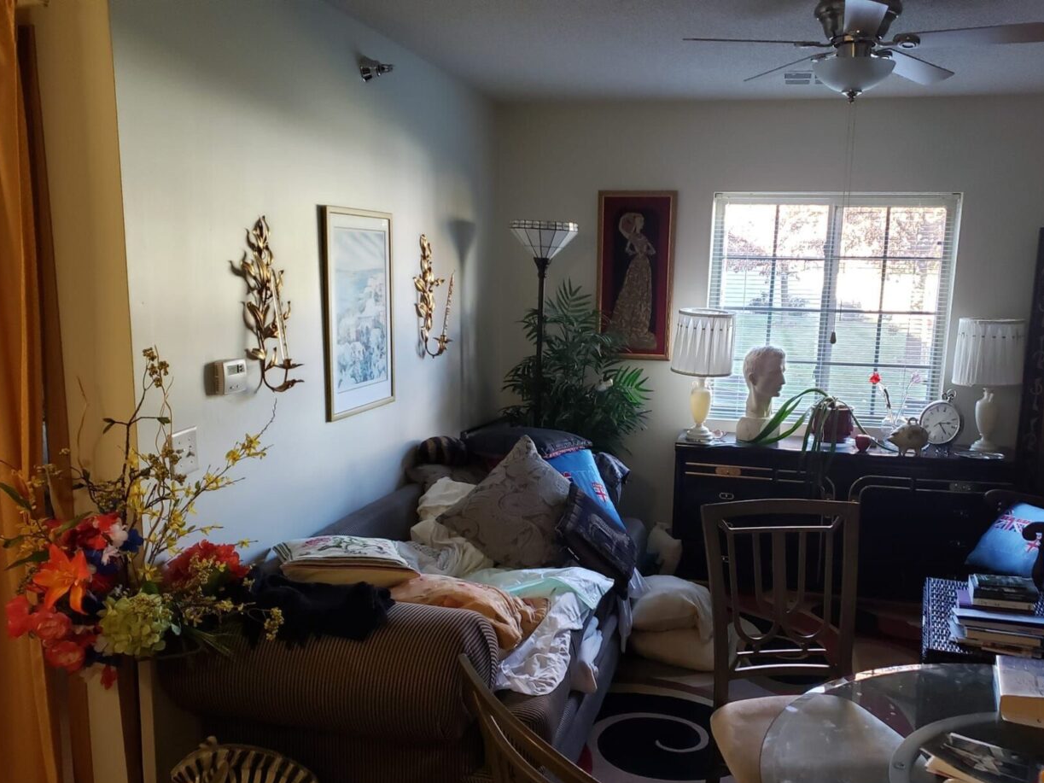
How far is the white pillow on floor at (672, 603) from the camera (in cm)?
369.7
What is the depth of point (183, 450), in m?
2.33
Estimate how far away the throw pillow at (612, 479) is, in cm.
425.4
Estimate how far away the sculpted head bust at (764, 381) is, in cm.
451.6
